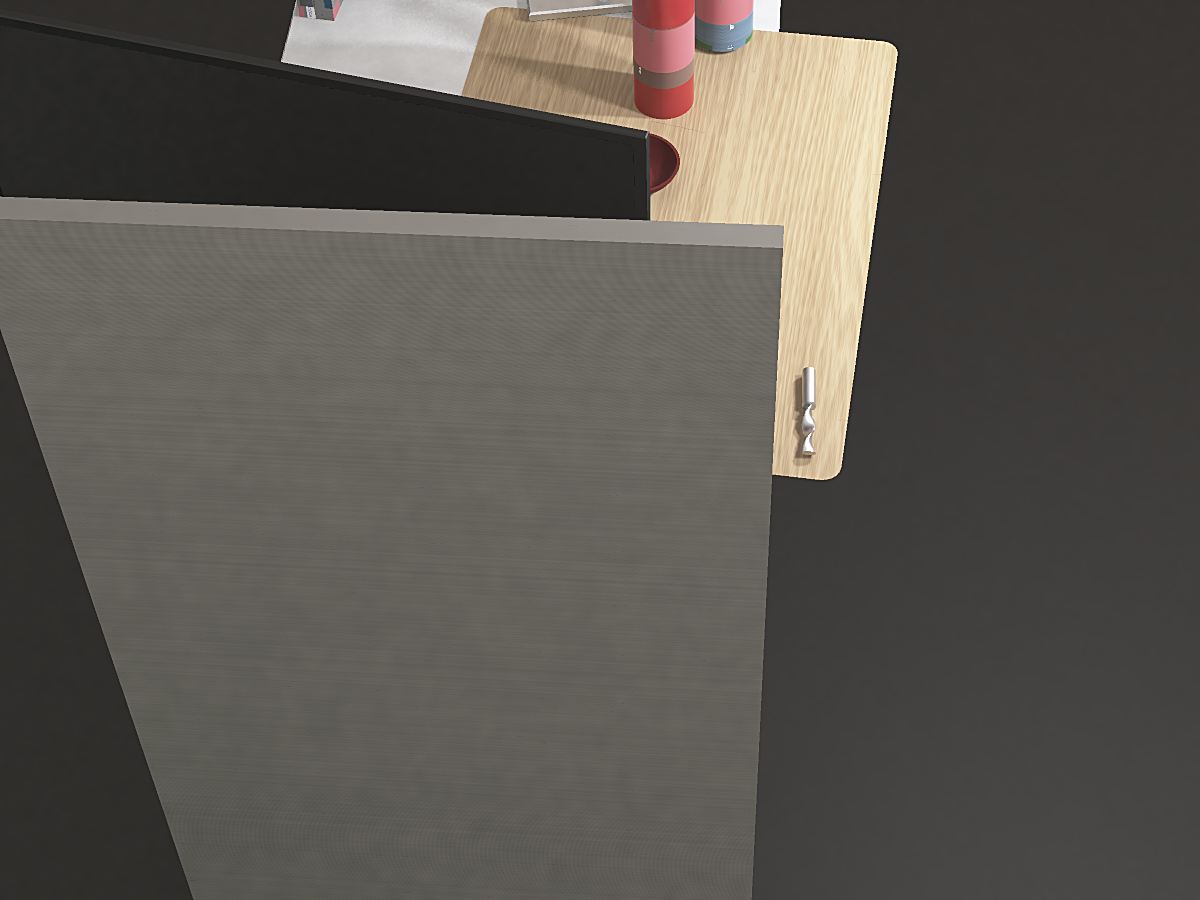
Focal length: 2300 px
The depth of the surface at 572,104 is 2.30 metres.
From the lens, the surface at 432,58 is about 2.35 metres away.
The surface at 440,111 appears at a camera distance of 1.60 metres.
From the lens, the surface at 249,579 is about 1.77 metres away.
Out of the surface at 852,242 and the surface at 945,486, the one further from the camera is the surface at 945,486.
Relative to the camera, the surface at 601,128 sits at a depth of 1.57 metres.
